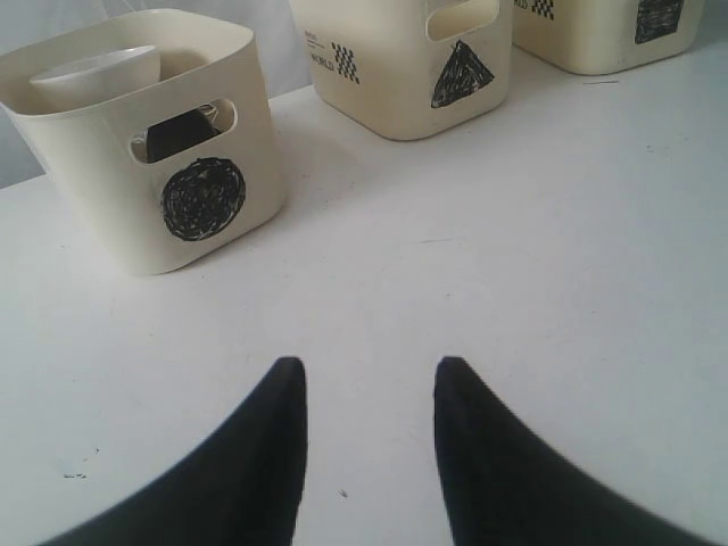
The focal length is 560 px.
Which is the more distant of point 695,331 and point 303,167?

point 303,167

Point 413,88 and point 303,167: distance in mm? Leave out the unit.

132

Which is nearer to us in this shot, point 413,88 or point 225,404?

point 225,404

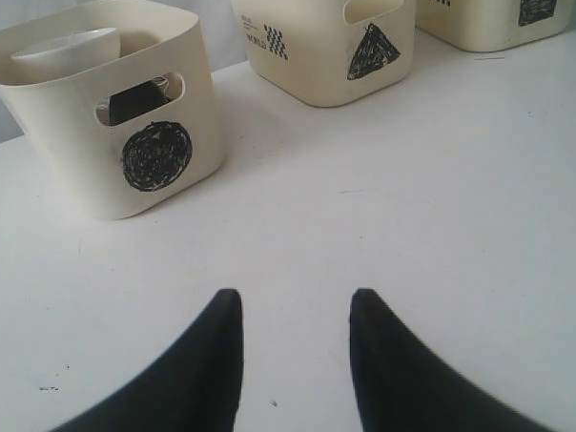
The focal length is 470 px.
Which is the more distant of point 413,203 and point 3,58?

point 3,58

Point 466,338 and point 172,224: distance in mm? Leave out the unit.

262

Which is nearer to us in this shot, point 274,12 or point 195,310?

point 195,310

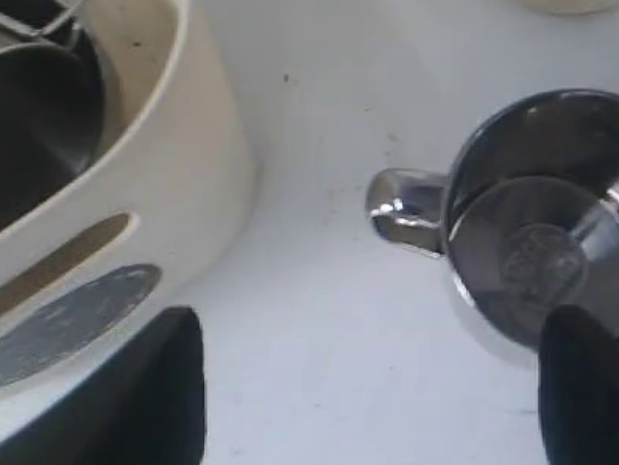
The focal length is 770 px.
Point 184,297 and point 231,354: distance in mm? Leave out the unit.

30

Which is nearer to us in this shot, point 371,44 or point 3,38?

point 3,38

